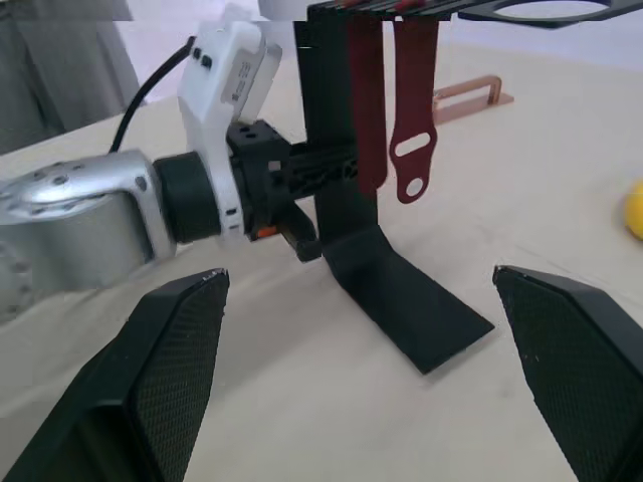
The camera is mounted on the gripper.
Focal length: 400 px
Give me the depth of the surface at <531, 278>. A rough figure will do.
~3 inches

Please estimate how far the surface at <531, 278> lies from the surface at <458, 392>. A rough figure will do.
~6 inches

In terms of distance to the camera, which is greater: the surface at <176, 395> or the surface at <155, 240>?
the surface at <155, 240>

